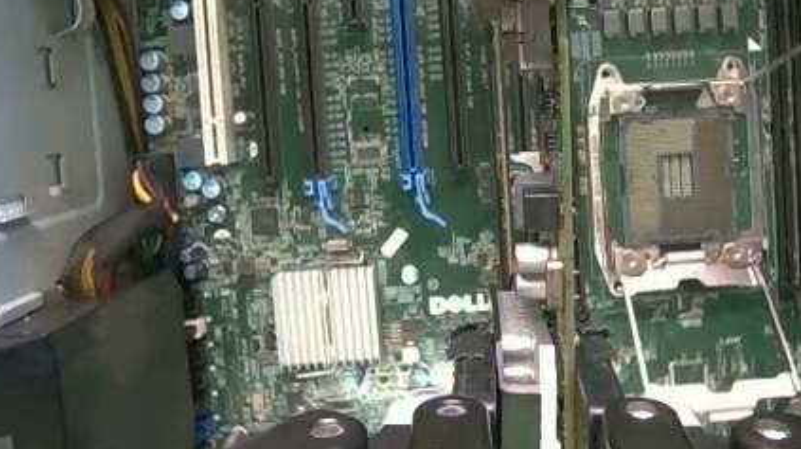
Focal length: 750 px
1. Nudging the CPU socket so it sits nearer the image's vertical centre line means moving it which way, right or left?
left
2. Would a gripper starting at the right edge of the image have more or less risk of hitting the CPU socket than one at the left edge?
more
